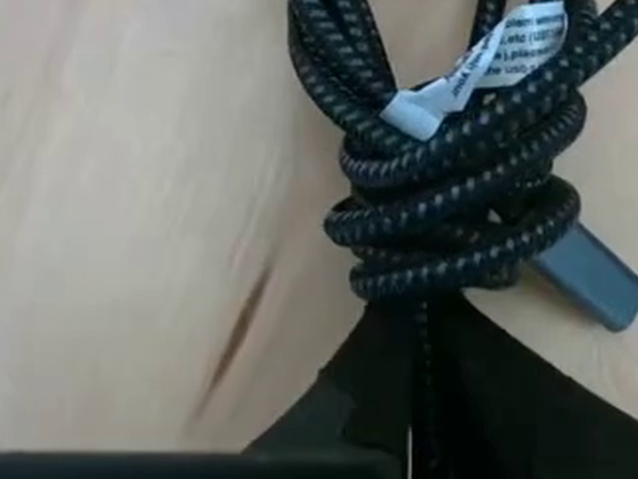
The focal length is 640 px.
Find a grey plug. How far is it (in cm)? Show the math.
Position in the image: (597, 282)
Endpoints: (571, 302), (615, 254)
Apparent size = √((615 − 571)² + (302 − 254)²) = 65 px
Physical size ≈ 1.4 cm
Depth = focal length × physical size / apparent size = 640 × 1.4 / 65 = 13.8 cm
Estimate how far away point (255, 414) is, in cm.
13.1
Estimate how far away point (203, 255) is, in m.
0.132
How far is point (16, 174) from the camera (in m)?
0.129
